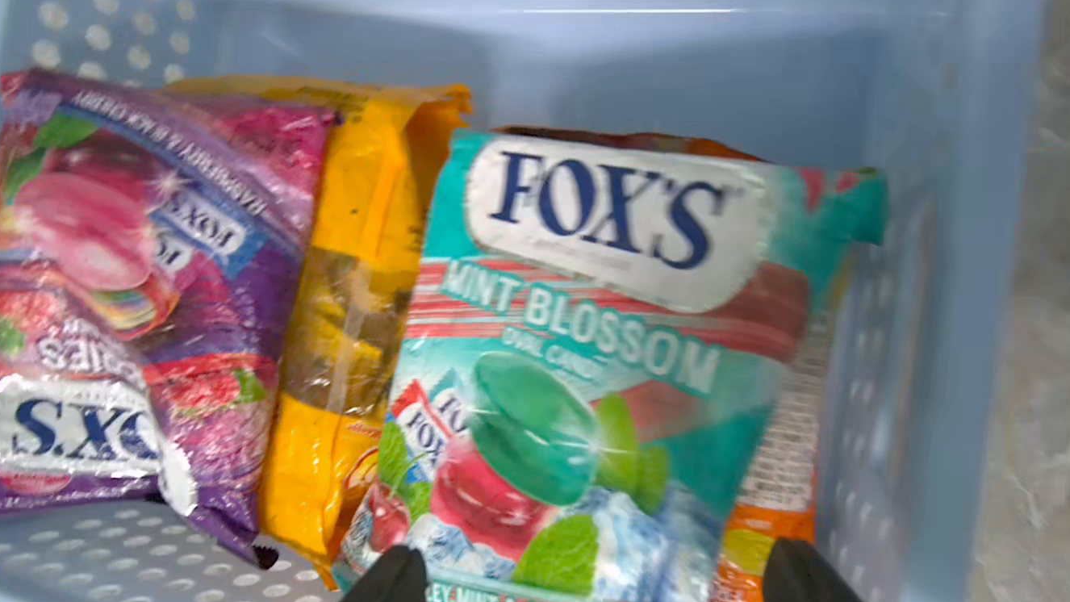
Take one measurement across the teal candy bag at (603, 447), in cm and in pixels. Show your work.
Physical size ≈ 10.2 cm
Endpoints: (396, 373), (735, 495)
Size in the image = √((735 - 396)² + (495 - 373)²) = 360 px
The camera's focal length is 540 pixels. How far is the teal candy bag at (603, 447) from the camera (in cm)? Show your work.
Depth = focal length · physical size / size in the image = 540 · 10.2 / 360 = 15.3 cm
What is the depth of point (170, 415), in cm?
19.4
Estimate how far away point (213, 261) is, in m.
0.193
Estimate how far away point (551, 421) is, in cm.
14.6
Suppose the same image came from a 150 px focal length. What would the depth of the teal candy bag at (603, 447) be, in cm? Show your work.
Depth = focal length · physical size / size in the image = 150 · 10.2 / 360 = 4.2 cm
